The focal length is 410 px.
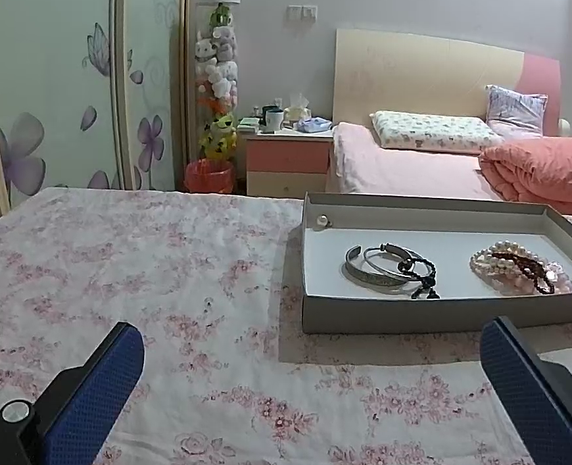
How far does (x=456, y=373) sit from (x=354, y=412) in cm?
8.2

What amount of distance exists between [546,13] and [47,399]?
288.7cm

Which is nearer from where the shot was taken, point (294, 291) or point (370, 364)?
point (370, 364)

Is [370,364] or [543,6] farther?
[543,6]

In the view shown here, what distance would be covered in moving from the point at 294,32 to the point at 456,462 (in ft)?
7.597

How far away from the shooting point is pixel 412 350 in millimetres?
283

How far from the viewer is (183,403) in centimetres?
23.6

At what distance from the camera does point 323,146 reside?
6.719 feet

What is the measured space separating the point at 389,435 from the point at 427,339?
10.0 cm

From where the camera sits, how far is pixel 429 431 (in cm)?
21.5

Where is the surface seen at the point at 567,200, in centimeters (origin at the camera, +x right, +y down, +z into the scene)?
(95.6, -9.4, 113.9)

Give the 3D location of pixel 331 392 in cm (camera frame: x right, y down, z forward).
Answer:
(2.8, 10.4, 24.9)

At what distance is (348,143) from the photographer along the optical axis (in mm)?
1946

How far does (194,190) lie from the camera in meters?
2.079

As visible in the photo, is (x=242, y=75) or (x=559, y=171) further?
(x=242, y=75)

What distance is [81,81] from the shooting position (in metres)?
1.213

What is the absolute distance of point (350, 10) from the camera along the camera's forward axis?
6.721ft

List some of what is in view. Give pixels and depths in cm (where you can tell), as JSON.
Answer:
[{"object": "pink duvet", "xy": [569, 170], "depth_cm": 113.0}, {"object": "shallow grey tray", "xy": [452, 316], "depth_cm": 28.8}, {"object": "nightstand", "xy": [290, 161], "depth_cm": 210.1}, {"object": "black cord", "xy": [428, 279]}]
